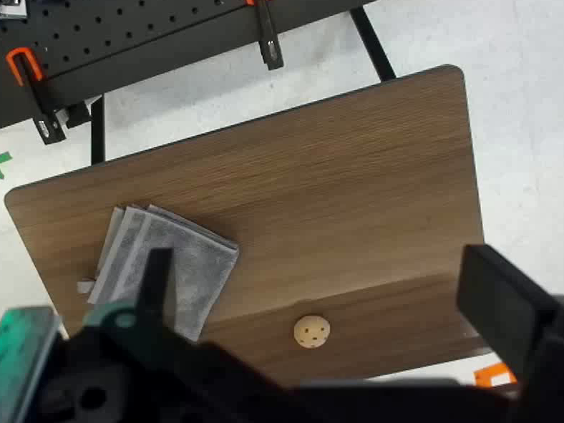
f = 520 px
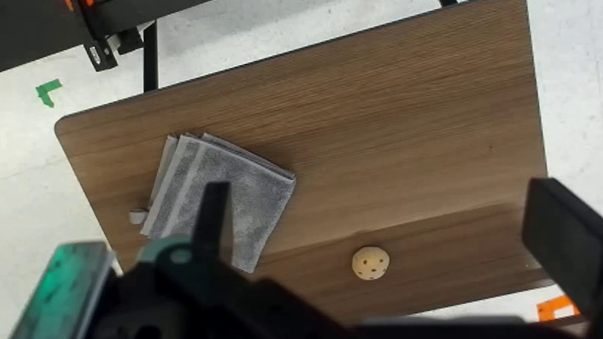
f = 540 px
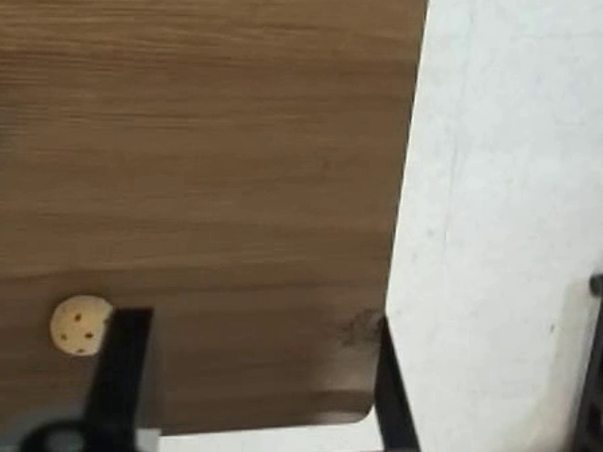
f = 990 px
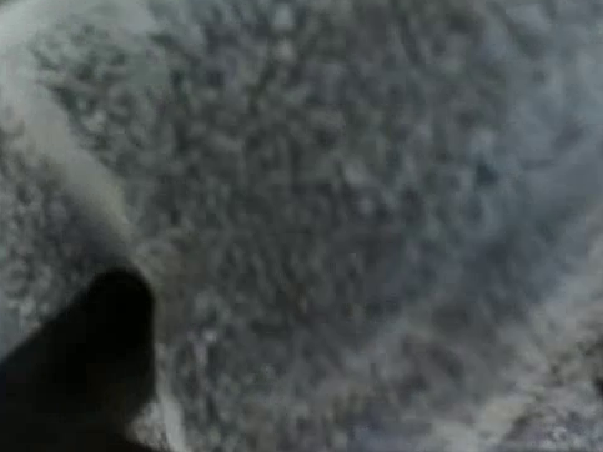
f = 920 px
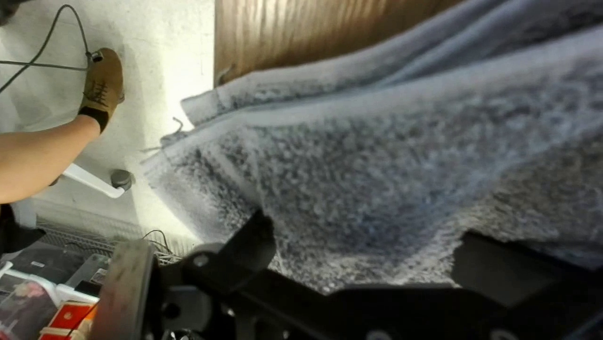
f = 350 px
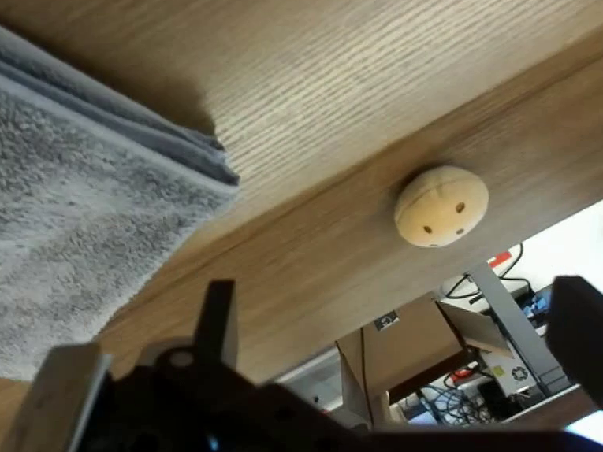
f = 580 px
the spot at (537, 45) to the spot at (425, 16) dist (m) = 0.068
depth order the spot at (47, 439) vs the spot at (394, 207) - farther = spot at (394, 207)
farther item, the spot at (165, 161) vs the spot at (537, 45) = spot at (537, 45)
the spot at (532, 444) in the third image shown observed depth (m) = 1.988
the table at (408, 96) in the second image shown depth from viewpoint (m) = 0.696
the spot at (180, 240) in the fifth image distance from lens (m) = 1.490
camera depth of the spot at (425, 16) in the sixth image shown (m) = 0.238
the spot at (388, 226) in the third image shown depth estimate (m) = 0.829
